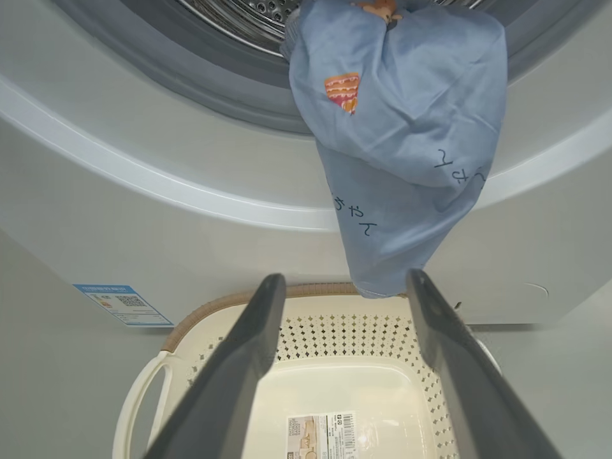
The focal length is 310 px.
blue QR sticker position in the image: x=123, y=305
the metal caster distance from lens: Metal caster not visible
